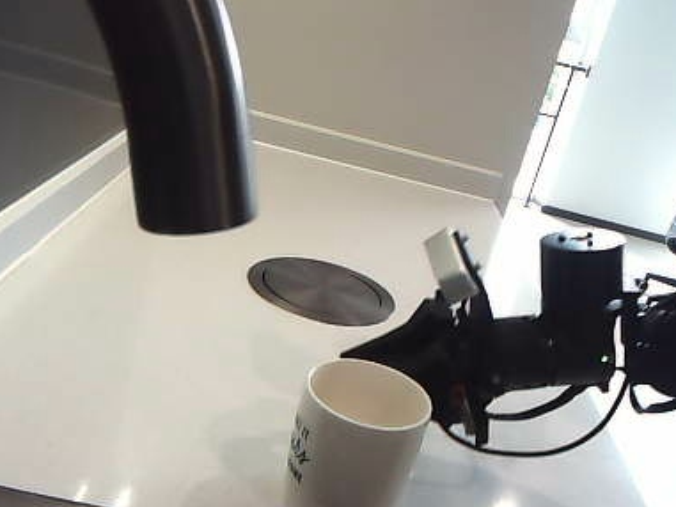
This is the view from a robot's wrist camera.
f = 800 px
Give the depth of the mug located at 355,449 relative to the camera. I need it in cm. 50.9 centimetres
What's nearer the camera in this picture, the round metal disc located at 320,289 or the spot at 334,38? the round metal disc located at 320,289
Can you tell how far the spot at 520,55 is from the camera in cm? 135.4 centimetres
What's the camera's distance to the spot at 572,477 in cm? 67.0 centimetres
Estimate the true distance between the mug located at 355,449 and the spot at 174,32. I need it in cm. 40.4 centimetres
The spot at 362,2 or the spot at 174,32: which one is farther away from the camera? the spot at 362,2
What distance is the spot at 673,282 from the camera at in cm? 355.8 centimetres
The spot at 55,34 — depth in cm? 78.3 centimetres
